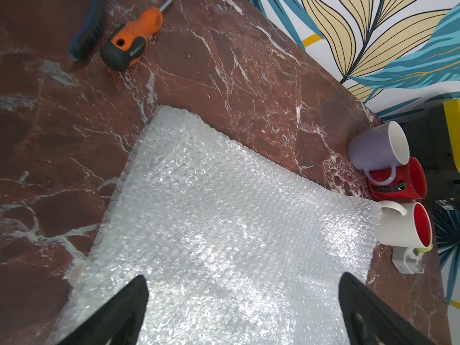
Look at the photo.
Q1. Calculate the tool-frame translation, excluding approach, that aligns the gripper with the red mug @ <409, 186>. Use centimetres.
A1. 33.7 centimetres right and 11.2 centimetres down

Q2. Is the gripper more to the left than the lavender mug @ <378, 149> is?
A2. yes

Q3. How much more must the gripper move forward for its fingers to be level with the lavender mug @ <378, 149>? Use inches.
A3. 12.0 inches

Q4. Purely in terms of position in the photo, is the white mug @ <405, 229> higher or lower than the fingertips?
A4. higher

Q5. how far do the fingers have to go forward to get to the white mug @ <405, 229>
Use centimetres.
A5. 22.8 centimetres

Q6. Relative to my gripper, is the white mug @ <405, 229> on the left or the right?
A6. right

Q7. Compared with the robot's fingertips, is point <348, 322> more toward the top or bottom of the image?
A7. bottom

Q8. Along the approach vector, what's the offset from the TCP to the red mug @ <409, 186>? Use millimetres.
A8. 272 millimetres

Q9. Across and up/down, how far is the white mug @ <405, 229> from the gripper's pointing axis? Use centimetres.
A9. 32.2 centimetres right and 17.8 centimetres down

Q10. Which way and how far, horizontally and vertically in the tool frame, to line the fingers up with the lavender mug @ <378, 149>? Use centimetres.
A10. 27.6 centimetres right and 5.0 centimetres down

